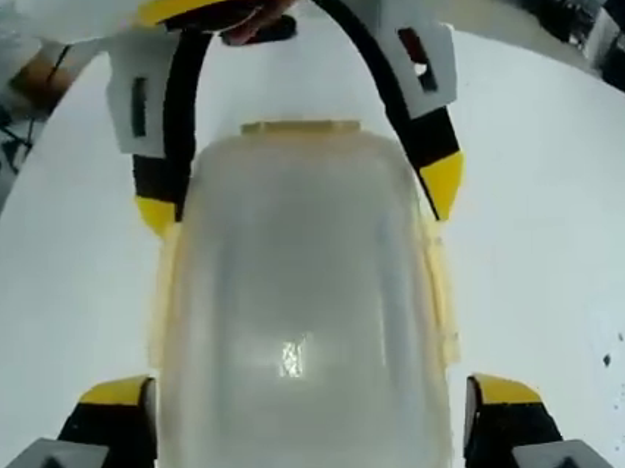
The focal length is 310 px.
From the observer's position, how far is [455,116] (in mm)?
275

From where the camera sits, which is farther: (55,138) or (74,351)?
(55,138)

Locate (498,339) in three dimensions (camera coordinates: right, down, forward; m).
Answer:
(0.124, 0.071, 0.172)

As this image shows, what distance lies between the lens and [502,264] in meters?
0.199

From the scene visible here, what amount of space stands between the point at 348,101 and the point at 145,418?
28.7 cm

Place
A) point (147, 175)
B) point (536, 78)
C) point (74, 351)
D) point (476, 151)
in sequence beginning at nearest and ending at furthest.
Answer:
point (147, 175) < point (74, 351) < point (476, 151) < point (536, 78)

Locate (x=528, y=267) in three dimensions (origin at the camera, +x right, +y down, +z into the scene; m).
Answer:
(0.168, 0.026, 0.197)

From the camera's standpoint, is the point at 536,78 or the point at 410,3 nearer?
the point at 410,3

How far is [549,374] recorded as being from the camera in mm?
157

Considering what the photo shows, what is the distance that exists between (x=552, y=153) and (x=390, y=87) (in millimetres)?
292

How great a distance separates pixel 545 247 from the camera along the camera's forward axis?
0.676 ft

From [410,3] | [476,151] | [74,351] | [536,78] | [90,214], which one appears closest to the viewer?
[410,3]

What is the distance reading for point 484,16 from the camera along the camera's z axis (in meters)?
2.102

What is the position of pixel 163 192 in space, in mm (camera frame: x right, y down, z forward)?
(-67, -18, 127)

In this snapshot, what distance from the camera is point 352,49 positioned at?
1.087 feet

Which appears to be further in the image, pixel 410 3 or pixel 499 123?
pixel 499 123

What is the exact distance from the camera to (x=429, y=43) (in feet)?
0.280

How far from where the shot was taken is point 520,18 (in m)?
2.377

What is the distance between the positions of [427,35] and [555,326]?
0.716 ft

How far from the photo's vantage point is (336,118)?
26.4 cm

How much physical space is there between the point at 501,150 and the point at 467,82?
0.115 m

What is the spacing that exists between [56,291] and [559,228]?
1.410ft

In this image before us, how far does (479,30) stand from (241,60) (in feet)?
8.397
